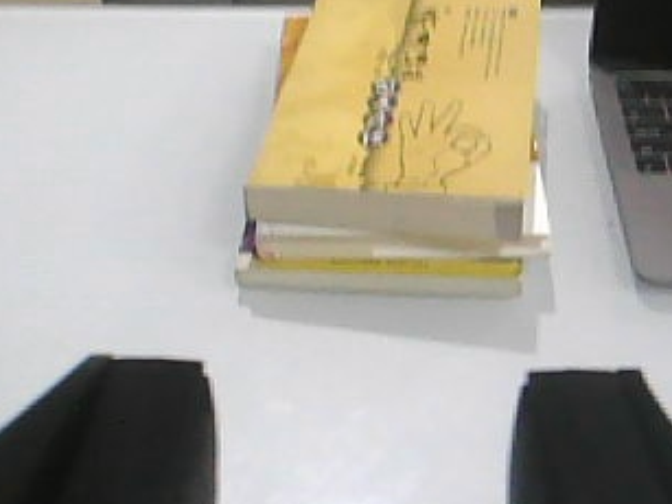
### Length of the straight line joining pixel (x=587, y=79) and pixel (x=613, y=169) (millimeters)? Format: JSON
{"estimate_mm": 106}

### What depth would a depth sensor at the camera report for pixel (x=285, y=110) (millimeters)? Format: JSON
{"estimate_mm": 598}

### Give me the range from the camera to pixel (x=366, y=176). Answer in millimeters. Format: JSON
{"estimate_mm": 550}

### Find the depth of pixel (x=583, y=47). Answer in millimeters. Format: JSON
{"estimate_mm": 747}

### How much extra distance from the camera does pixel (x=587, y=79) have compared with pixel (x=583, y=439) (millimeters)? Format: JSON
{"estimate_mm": 616}

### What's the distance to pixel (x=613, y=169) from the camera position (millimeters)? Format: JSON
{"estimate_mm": 634}

